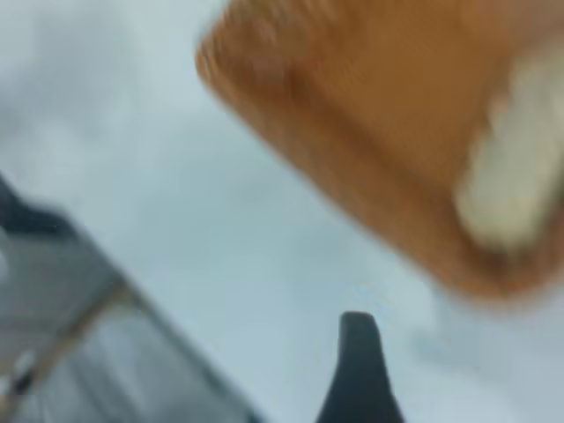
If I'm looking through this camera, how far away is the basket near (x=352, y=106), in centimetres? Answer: roughly 41.4cm
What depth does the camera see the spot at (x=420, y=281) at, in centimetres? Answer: roughly 39.8cm
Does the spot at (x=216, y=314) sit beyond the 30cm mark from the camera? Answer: yes
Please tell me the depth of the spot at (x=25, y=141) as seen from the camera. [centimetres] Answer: roughly 53.8cm
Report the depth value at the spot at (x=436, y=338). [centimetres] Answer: roughly 39.4cm
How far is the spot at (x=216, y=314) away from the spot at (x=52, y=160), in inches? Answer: roughly 8.9in
